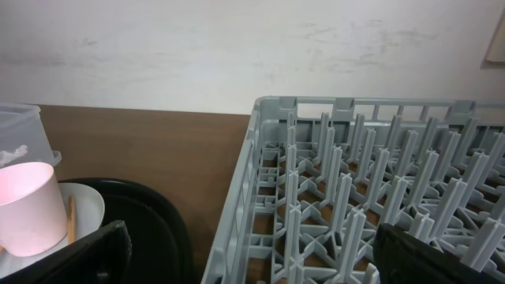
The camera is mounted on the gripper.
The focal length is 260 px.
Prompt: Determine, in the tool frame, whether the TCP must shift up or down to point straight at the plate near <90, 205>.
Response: down

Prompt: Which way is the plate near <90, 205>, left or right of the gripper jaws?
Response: left

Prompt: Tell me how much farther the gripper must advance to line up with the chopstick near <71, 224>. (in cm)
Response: 16.3

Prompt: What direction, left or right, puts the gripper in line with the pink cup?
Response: left

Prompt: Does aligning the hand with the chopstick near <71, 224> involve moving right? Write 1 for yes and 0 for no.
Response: 0

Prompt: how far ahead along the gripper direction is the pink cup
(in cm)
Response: 12.8

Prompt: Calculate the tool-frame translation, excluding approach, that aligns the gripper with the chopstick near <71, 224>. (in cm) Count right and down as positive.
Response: (-21.7, 14.7)

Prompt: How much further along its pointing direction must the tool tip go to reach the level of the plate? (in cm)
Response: 20.4

